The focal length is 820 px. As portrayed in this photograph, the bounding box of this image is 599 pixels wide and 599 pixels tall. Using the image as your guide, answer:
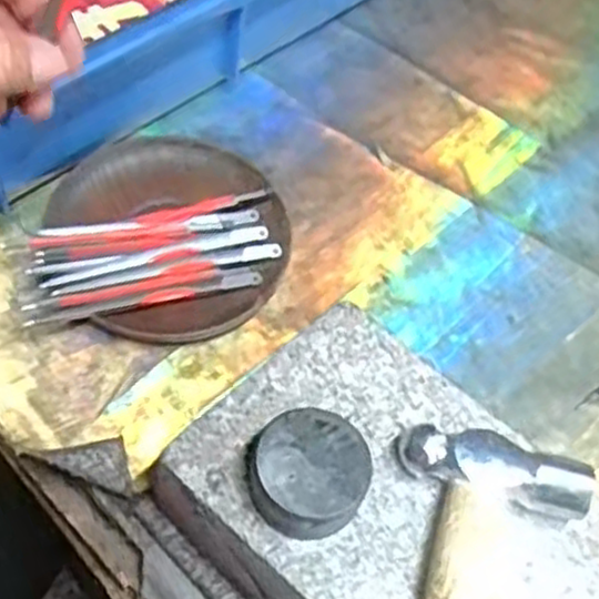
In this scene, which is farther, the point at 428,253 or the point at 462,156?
the point at 462,156

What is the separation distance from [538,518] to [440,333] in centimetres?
12.2

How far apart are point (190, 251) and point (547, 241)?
0.605 feet

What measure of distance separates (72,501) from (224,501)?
102 mm

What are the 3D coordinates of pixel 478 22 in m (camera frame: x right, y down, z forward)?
(0.114, -0.176, 0.526)

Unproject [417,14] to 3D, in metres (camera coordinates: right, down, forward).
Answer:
(0.075, -0.181, 0.524)

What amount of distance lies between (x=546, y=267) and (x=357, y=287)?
9.7 centimetres

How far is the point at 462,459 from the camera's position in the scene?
0.276 meters

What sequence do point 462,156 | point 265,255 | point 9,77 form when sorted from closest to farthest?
point 9,77, point 265,255, point 462,156

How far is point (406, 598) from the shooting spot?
0.263m

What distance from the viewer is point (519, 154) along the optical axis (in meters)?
0.455

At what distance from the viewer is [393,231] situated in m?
0.418

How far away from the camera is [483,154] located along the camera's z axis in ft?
1.501

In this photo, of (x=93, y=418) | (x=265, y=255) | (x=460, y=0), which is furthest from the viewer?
(x=460, y=0)

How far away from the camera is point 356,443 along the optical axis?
267 millimetres

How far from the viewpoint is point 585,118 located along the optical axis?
0.474m

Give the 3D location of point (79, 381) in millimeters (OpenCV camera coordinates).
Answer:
(-97, 36, 354)

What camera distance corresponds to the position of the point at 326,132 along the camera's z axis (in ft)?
1.494

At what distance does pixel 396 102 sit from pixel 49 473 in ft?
0.919

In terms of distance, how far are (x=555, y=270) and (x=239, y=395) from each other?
7.81 inches

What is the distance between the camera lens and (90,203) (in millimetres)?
394

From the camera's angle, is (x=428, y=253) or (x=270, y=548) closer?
(x=270, y=548)
